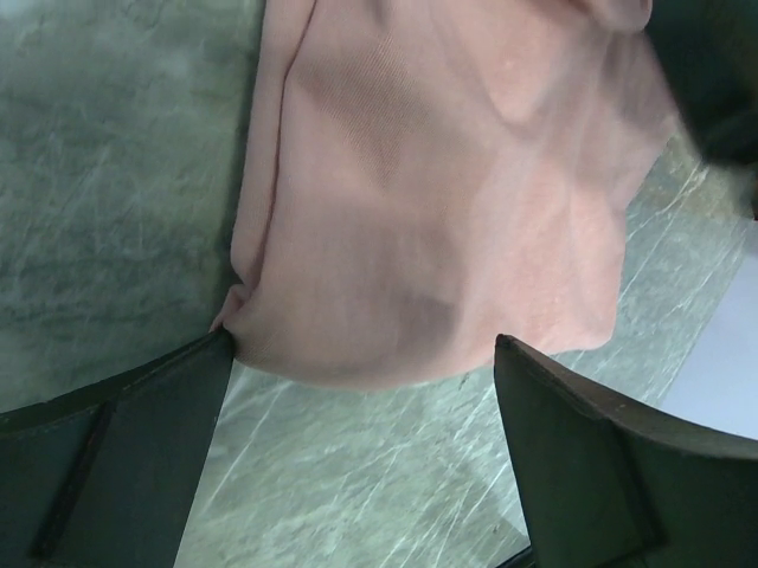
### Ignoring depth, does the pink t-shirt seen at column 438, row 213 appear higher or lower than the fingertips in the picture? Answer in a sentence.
In the picture, the pink t-shirt seen at column 438, row 213 appears higher than the fingertips.

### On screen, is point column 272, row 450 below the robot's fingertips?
Yes.

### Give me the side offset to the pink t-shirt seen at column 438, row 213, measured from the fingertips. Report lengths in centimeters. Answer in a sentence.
Compared with the fingertips, the pink t-shirt seen at column 438, row 213 sits off to the side by 2.7 centimeters to the right.

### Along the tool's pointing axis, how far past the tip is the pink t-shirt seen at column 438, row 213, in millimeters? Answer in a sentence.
Moving straight along its axis, the tool tip reaches the level of the pink t-shirt seen at column 438, row 213 after 41 millimeters.

